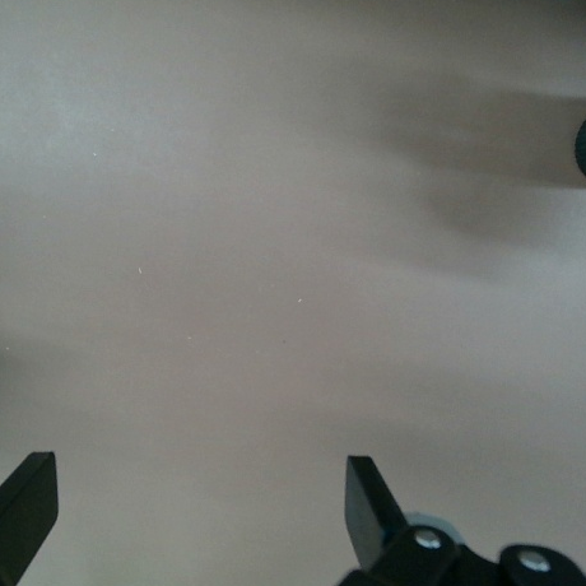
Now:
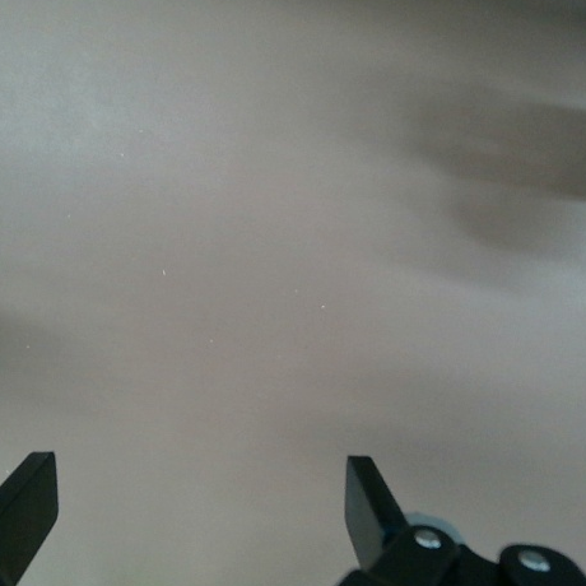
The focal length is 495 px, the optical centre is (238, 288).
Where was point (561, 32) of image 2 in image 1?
[529, 18]
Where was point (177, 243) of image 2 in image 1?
[152, 241]
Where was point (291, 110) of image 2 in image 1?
[261, 104]
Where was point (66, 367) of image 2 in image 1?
[46, 368]
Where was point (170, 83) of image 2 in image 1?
[139, 81]
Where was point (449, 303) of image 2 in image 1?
[426, 294]
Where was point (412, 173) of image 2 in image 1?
[384, 164]
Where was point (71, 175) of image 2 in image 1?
[45, 175]
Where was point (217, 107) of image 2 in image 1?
[187, 104]
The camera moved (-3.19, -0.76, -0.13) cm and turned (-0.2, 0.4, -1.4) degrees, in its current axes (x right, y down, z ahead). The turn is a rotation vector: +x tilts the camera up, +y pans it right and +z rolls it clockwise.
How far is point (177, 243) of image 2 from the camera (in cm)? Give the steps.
In image 1: (152, 241)
Lens distortion: small
Without the rotation = (152, 241) rotated by (0.2, -0.4, 1.4) degrees = (150, 237)
Shift in x = 150 - 177 = -27 px
Pixels from centre = 150 - 238 = -88 px
Depth = (focal length · move right - pixels from centre · move ahead) / shift = (495 · (-3.19) - (-88) · (-0.13)) / (-27) = (-1579.05 - 11.44) / (-27) = -1590.49 / (-27) = 58.9 cm
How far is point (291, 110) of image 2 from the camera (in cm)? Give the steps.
In image 1: (261, 104)
Lens distortion: small
Without the rotation = (261, 104) rotated by (0.2, -0.4, 1.4) degrees = (262, 103)
Shift in x = 262 - 291 = -29 px
Pixels from centre = 262 - 238 = 24 px
Depth = (focal length · move right - pixels from centre · move ahead) / shift = (495 · (-3.19) - 24 · (-0.13)) / (-29) = (-1579.05 - (-3.12)) / (-29) = -1575.93 / (-29) = 54.3 cm
